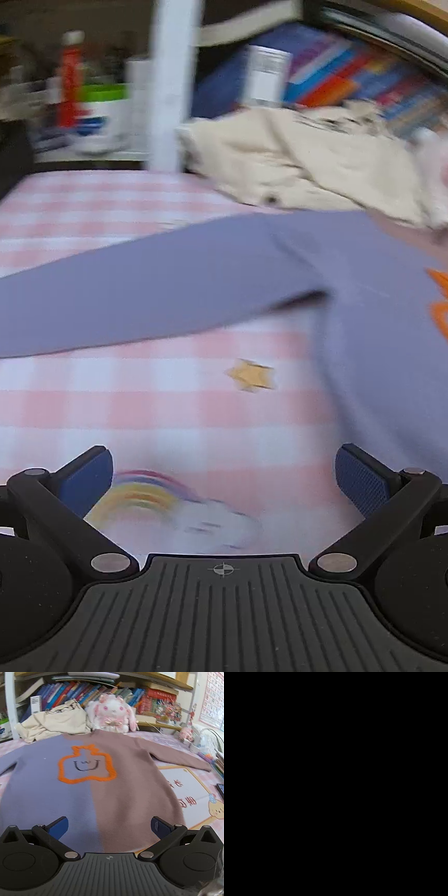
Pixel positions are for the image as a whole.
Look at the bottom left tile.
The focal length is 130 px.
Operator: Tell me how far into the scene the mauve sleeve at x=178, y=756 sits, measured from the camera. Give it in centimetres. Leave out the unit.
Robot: 42.4
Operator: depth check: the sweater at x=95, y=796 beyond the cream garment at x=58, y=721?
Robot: no
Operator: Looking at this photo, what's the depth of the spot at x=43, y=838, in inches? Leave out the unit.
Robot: 2.6
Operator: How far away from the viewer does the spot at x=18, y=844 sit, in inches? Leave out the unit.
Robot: 2.1
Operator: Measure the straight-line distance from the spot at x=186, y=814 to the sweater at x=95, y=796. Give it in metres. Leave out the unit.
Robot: 0.195
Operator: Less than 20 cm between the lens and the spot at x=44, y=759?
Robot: no
